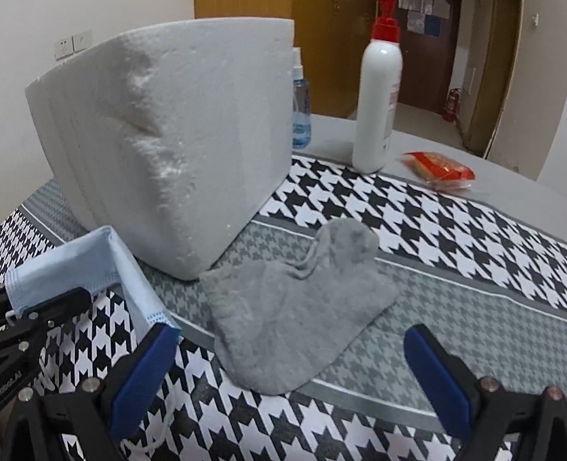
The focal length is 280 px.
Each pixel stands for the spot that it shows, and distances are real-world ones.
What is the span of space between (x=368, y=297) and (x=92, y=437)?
0.157 meters

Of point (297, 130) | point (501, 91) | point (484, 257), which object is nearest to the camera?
point (484, 257)

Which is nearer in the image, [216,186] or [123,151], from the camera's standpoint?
[123,151]

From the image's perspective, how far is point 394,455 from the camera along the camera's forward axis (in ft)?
0.318

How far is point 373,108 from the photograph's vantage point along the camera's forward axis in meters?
0.241

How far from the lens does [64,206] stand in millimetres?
273

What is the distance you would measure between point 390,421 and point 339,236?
0.405 feet

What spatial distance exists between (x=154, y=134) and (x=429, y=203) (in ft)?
0.819

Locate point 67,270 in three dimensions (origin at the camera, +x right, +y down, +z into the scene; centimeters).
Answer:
(-14.2, 2.4, 13.8)

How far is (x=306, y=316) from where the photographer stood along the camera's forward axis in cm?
16.0

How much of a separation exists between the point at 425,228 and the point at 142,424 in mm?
262

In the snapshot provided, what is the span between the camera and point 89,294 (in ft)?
0.502

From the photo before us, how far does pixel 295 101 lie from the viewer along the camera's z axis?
30.3 cm

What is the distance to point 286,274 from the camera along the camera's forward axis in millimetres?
177

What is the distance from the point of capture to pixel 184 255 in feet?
0.537

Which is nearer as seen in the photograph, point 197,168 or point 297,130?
point 197,168

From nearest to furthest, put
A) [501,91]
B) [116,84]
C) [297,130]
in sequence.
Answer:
[116,84] < [297,130] < [501,91]

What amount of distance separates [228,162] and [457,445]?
225 mm

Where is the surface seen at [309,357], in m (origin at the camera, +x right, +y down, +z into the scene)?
(0.015, 0.070, 0.142)

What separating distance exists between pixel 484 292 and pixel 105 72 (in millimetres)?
277

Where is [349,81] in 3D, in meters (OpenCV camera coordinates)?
(0.610, -1.410, 2.264)

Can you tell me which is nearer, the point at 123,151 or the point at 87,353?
the point at 123,151

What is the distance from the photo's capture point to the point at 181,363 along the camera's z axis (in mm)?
142
